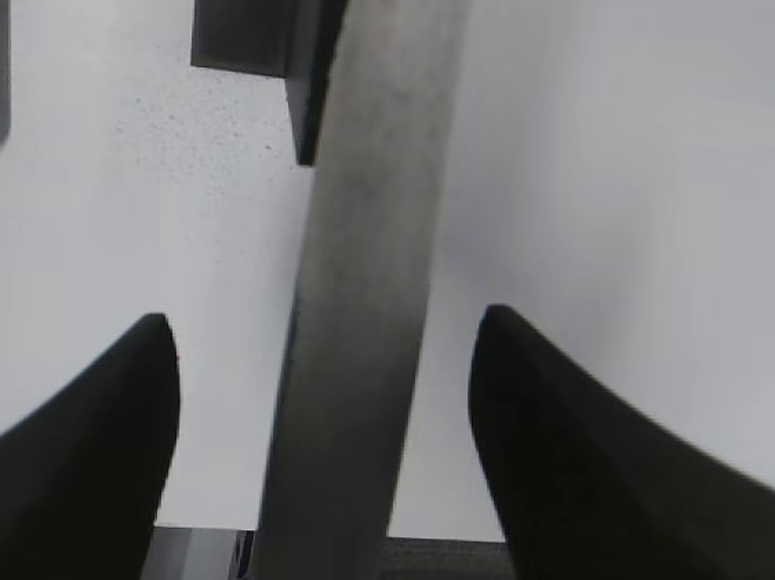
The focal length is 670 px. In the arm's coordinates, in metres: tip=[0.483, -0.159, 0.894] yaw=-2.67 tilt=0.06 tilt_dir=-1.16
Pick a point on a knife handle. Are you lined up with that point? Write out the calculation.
Knife handle: at (368, 250)
Where the gripper would land: (330, 366)
Offset right in the image ≈ 0.004 m
Offset up in the image ≈ 0.034 m
Image right, in the arm's axes = (cos(yaw), sin(yaw)) = (cos(-2.67), sin(-2.67)) = (-0.891, -0.454)
Image up, in the arm's axes = (-sin(yaw), cos(yaw)) = (0.454, -0.891)
Move = offset right · image right + offset up · image up = 0.004 · (-0.891, -0.454) + 0.034 · (0.454, -0.891) = (0.012, -0.032) m
New position = tip + move = (0.483, -0.159) + (0.012, -0.032) = (0.495, -0.191) m
Distance to move = √(0.012² + (-0.032)²) = 0.034 m
Lined up (within 0.02 m)? 0.034 ≥ 0.02, so no
